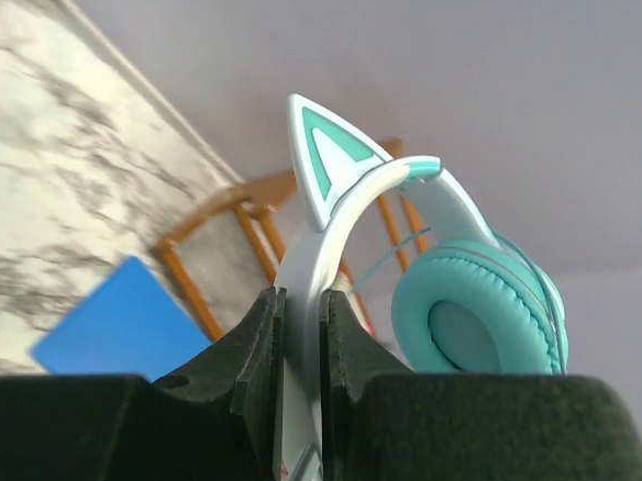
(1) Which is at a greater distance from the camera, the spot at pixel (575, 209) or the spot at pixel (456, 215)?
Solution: The spot at pixel (575, 209).
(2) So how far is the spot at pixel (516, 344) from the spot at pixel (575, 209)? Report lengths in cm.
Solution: 59.6 centimeters.
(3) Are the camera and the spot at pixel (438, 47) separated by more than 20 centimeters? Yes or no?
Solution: Yes.
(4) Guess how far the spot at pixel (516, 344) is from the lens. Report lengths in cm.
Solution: 18.5 centimeters.
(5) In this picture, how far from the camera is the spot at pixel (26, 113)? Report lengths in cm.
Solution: 45.6 centimeters.
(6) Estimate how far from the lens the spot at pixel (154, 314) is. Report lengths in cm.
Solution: 54.0 centimeters.
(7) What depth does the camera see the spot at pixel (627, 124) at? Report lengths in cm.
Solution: 52.9 centimeters.
